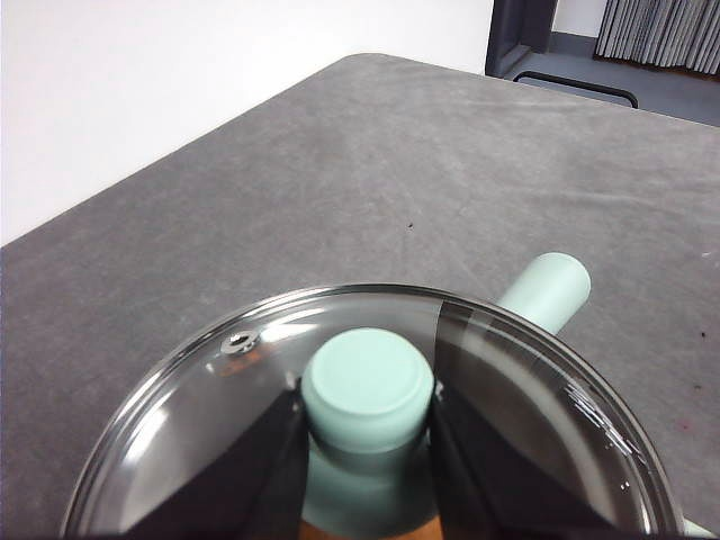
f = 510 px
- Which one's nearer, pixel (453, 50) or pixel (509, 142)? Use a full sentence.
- Depth-wise, of pixel (453, 50) and pixel (509, 142), the nearer is pixel (509, 142).
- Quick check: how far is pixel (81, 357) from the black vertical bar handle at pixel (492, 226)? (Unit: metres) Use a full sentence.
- I don't see any black vertical bar handle in this image.
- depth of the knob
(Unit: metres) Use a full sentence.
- In this image, the depth of the knob is roughly 0.111 m.
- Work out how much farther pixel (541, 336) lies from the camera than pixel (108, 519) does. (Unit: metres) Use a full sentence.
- Relative to the camera, pixel (541, 336) is deeper than pixel (108, 519) by 0.037 m.
